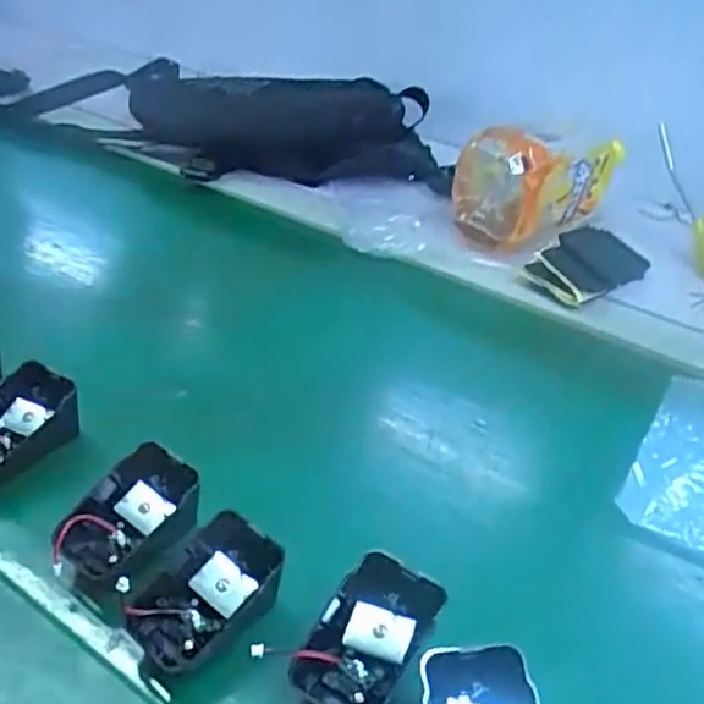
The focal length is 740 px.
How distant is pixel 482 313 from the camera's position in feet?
1.978

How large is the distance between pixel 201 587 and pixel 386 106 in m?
0.590

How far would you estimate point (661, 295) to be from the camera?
0.612 meters

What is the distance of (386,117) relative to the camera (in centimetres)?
80.2

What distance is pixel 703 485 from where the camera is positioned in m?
0.433

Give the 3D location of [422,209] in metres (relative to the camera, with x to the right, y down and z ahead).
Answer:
(0.068, -0.138, 0.715)

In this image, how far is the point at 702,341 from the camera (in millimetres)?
559

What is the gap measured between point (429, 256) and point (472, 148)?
10.2cm

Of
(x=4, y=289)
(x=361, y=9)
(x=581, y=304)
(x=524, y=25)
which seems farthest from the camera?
(x=4, y=289)

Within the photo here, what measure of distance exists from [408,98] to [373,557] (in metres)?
0.593

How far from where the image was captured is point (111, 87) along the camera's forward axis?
2.507 feet

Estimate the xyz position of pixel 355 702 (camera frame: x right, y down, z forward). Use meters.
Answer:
(0.001, 0.148, 0.313)

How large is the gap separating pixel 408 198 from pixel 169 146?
0.257m

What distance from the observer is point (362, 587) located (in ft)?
1.100

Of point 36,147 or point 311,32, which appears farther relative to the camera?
point 36,147

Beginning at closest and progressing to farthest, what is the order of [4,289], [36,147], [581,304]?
[581,304] → [36,147] → [4,289]

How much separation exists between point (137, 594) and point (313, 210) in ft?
1.626

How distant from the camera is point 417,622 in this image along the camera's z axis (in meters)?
0.326

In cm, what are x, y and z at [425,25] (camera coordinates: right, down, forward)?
(7.9, -34.9, 79.0)

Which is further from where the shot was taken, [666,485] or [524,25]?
[524,25]

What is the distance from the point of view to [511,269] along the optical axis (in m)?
0.624

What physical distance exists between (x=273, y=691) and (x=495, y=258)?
414 millimetres
